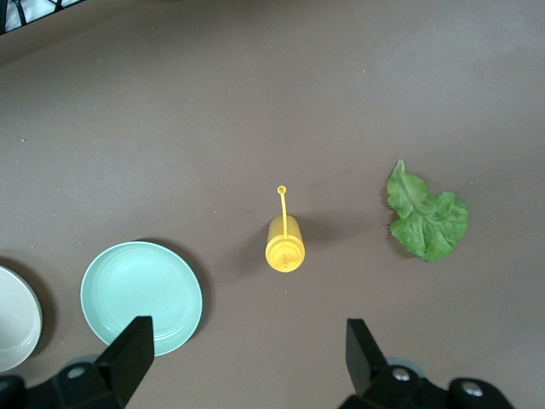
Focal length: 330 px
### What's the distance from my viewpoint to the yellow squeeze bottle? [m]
0.386 metres

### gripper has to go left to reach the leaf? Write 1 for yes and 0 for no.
0

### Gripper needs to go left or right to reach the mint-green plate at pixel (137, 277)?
left

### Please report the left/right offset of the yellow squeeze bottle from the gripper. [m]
right 0.025 metres

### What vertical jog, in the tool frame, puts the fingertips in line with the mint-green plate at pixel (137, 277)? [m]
down 0.104 metres

